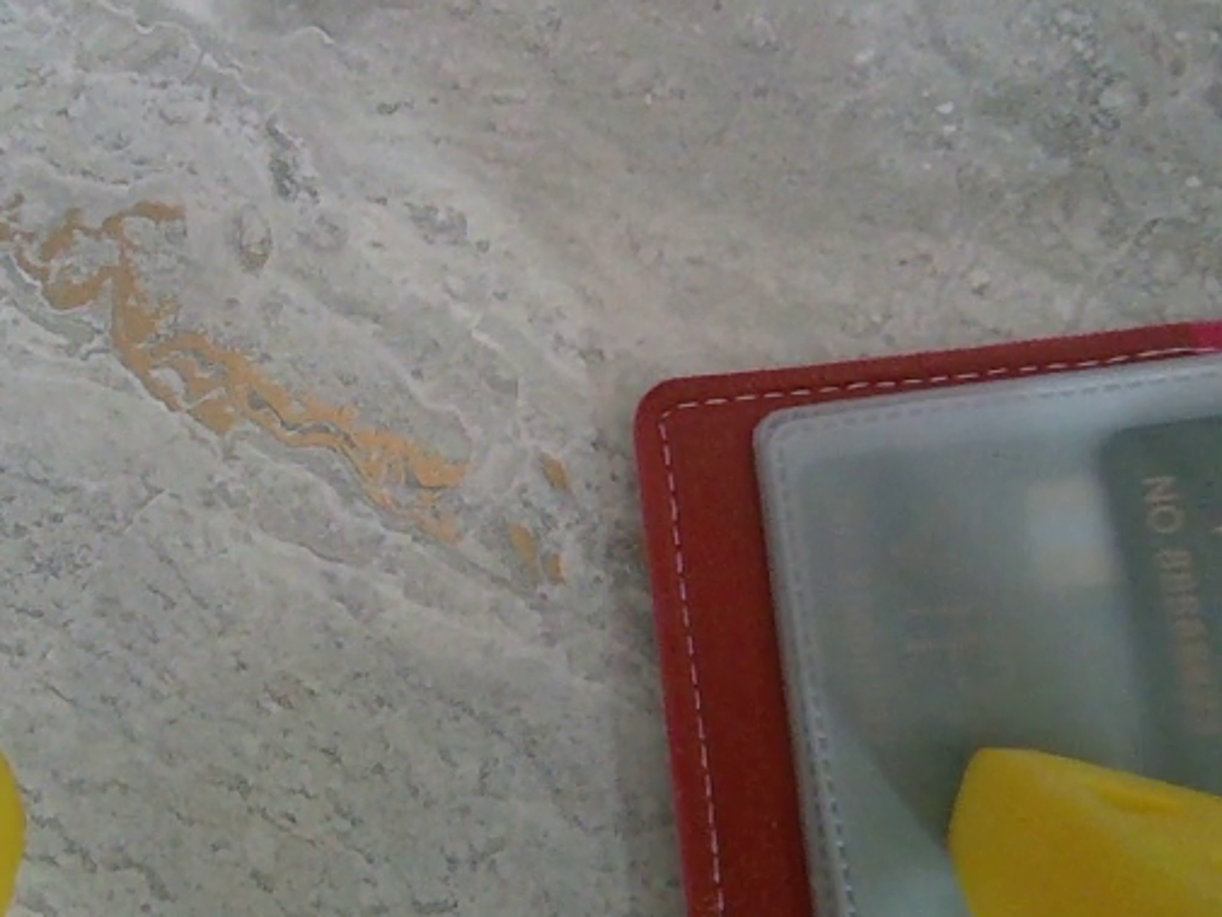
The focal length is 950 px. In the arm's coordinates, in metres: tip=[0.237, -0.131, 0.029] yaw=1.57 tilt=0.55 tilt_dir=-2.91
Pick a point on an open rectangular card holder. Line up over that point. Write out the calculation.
Open rectangular card holder: at (698, 666)
Spot straight below the gripper: (506, 764)
Error right in the picture ≈ 0.022 m
Error up in the picture ≈ 0.012 m
Picture right, in the arm's axes = (cos(yaw), sin(yaw)) = (cos(1.57), sin(1.57)) = (0.001, 1.000)
Picture up, in the arm's axes = (-sin(yaw), cos(yaw)) = (-1.000, 0.001)
Move = error right × picture right + error up × picture up = 0.022 × (0.001, 1.000) + 0.012 × (-1.000, 0.001) = (-0.012, 0.022) m
Goal = tip + move = (0.237, -0.131) + (-0.012, 0.022) = (0.225, -0.109) m
Length of the move = √((-0.012)² + 0.022²) = 0.025 m
Lined up before moving (within 0.02 m)? 0.025 ≥ 0.02, so no
